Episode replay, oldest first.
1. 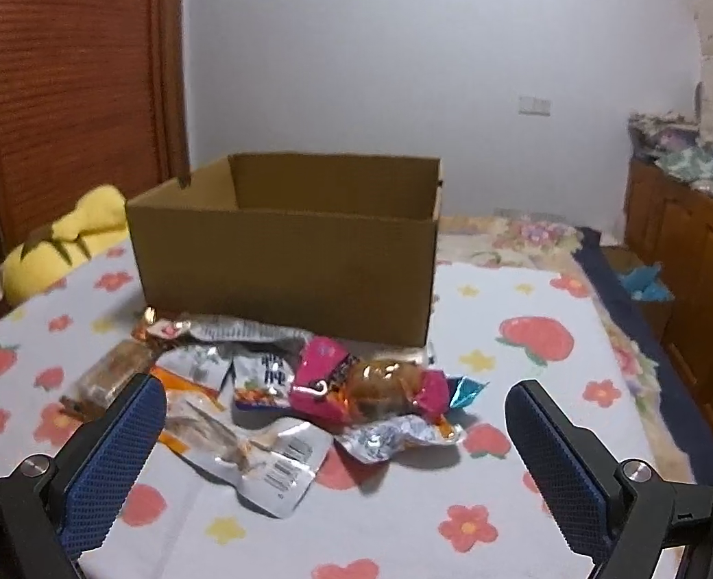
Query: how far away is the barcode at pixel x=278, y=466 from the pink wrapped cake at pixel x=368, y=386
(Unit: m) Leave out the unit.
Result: 0.09
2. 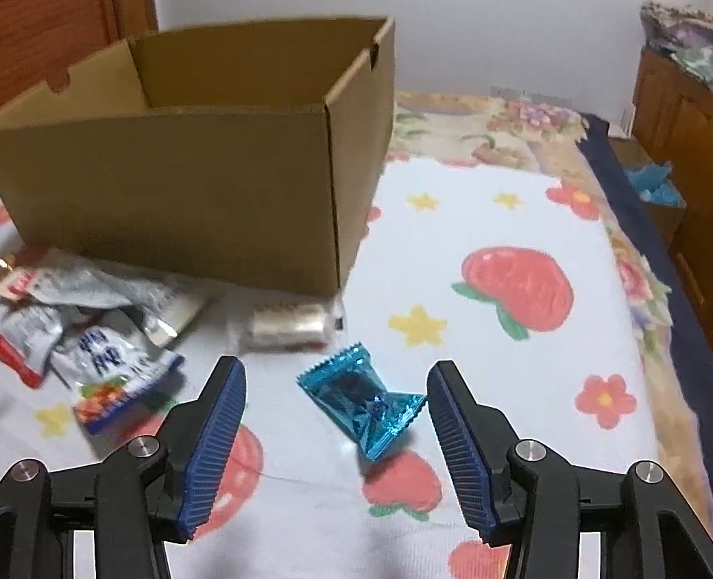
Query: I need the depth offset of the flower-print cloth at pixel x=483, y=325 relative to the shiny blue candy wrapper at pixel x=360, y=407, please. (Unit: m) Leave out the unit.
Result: 0.05
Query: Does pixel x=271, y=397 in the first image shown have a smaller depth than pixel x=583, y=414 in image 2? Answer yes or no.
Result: No
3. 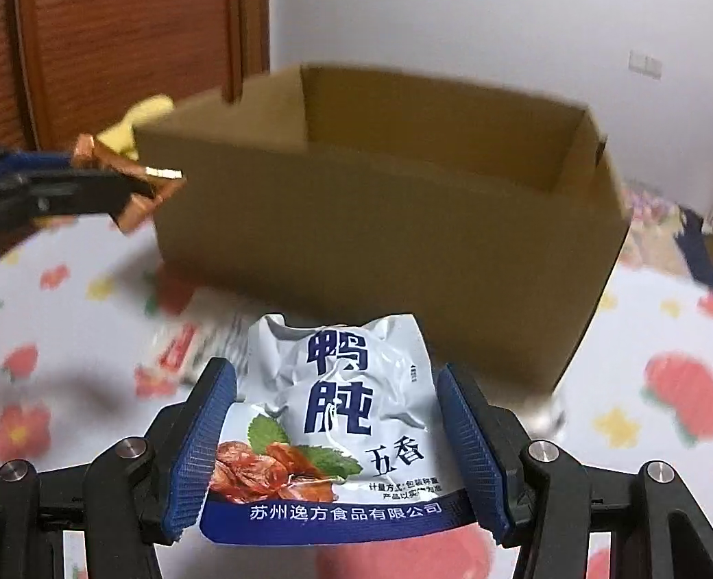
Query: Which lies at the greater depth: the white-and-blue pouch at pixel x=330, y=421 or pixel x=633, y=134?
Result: pixel x=633, y=134
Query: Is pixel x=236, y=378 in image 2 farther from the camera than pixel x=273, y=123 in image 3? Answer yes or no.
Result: No
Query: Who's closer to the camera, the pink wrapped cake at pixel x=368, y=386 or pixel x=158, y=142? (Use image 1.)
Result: pink wrapped cake at pixel x=368, y=386
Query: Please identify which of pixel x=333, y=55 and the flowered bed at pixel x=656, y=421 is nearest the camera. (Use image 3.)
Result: flowered bed at pixel x=656, y=421
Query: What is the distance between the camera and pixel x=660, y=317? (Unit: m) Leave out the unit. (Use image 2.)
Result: 0.59
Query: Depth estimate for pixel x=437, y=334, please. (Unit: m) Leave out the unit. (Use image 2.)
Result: 0.24
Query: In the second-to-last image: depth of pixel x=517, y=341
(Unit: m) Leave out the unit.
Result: 0.23
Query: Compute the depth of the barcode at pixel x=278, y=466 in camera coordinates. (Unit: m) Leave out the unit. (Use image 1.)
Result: 0.25
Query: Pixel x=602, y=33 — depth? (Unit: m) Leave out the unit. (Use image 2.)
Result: 1.49
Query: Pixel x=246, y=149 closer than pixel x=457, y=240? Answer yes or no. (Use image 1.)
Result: No
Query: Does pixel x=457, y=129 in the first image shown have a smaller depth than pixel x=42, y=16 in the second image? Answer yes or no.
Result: No
